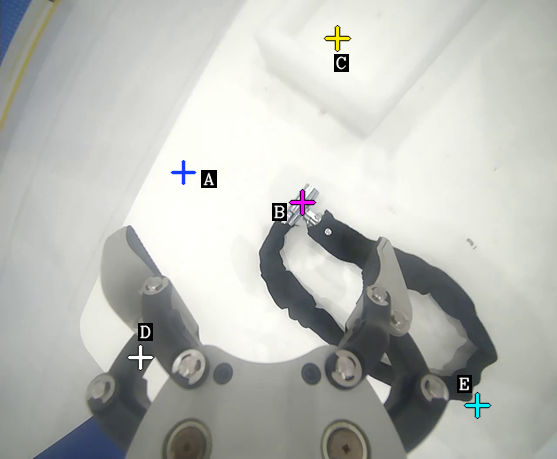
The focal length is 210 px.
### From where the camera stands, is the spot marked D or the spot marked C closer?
Should be the spot marked D.

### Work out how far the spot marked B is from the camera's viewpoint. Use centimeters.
Close to 23 centimeters.

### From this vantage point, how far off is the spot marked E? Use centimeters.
19 centimeters.

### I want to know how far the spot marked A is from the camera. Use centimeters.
The depth is 29 centimeters.

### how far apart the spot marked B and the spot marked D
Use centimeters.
approx 19 centimeters

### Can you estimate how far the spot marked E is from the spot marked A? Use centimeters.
Around 43 centimeters, point to point.

